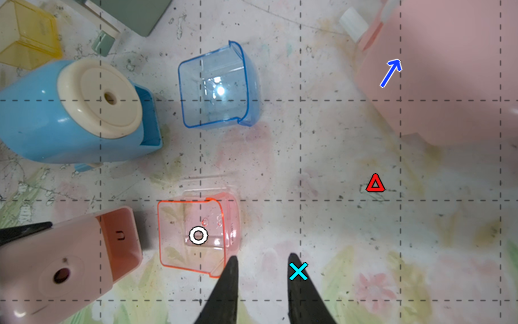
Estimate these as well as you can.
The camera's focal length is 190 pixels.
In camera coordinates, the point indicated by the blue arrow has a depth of 8.6 centimeters.
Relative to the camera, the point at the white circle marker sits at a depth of 18.2 centimeters.
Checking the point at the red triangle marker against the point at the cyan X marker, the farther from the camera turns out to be the point at the red triangle marker.
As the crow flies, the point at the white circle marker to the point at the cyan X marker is 12.7 centimeters.
